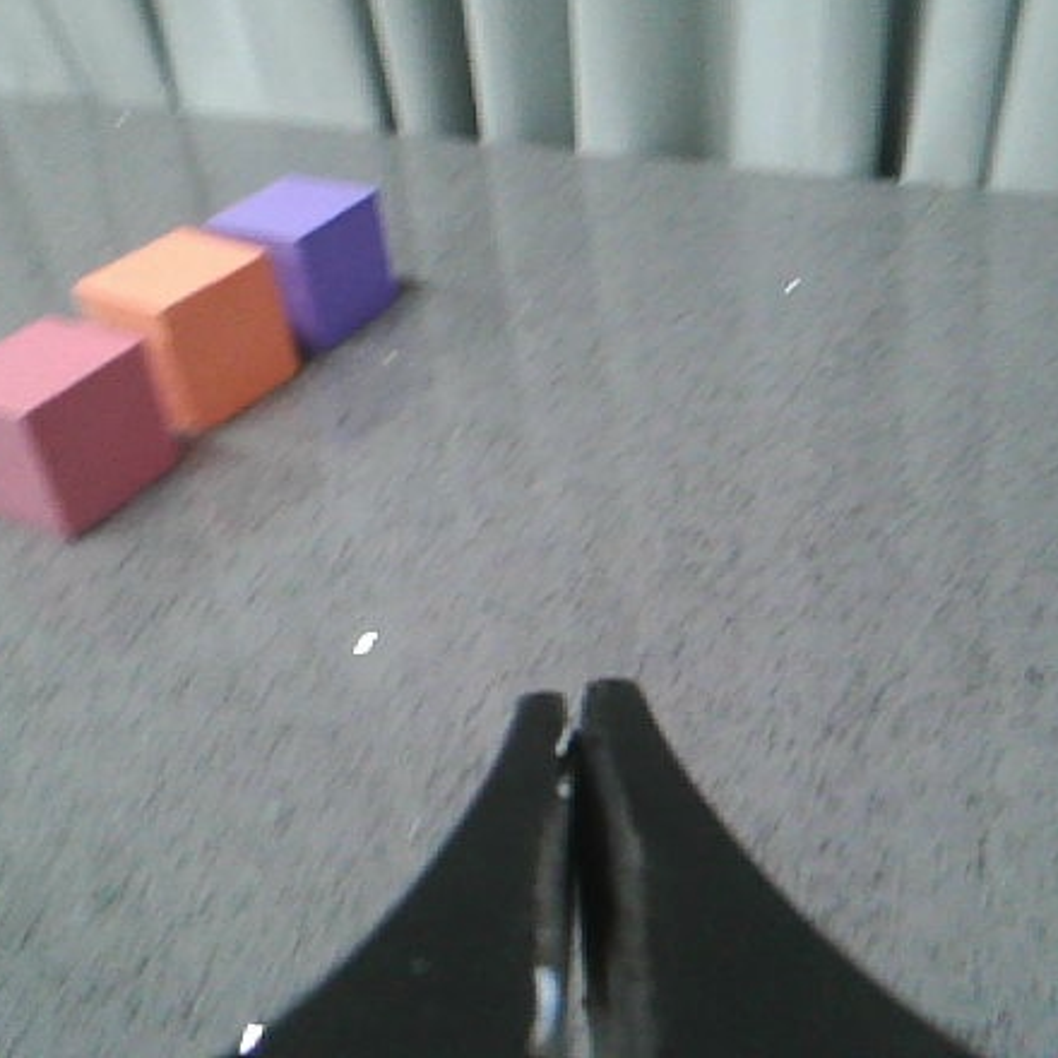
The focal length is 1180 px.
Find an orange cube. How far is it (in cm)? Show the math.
Position in the image: (200, 294)
Endpoints: (154, 243), (240, 410)
Apparent size = √((240 − 154)² + (410 − 243)²) = 188 px
Real size ≈ 8.5 cm
Distance from the camera = focal length × real size / apparent size = 1180 × 8.5 / 188 = 53.4 cm
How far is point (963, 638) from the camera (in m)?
0.37
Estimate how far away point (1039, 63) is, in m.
0.61
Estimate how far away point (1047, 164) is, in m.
0.63
